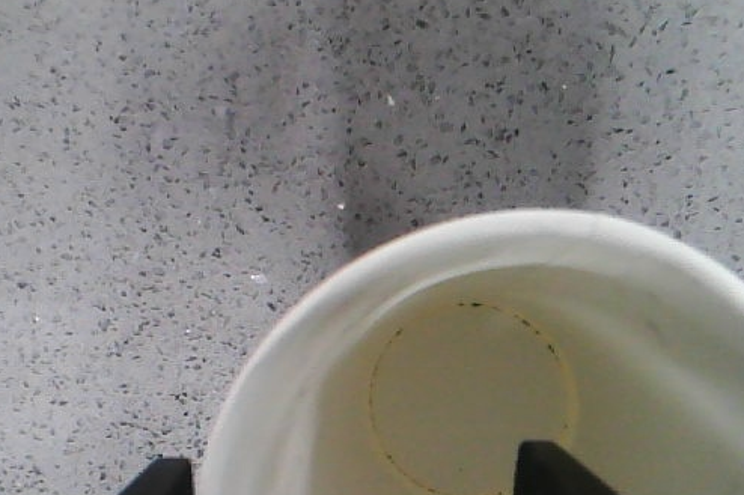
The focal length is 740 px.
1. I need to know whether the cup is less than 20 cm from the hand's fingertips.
Yes
